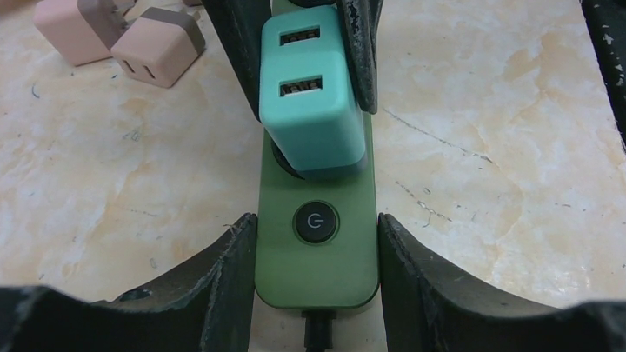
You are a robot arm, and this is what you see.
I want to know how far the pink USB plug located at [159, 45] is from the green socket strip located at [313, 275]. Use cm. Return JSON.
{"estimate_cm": 17.9}

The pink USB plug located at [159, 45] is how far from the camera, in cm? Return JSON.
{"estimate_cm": 23.0}

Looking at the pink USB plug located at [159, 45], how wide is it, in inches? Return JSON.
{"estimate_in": 2.2}

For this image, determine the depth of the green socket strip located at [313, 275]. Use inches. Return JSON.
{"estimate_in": 5.2}

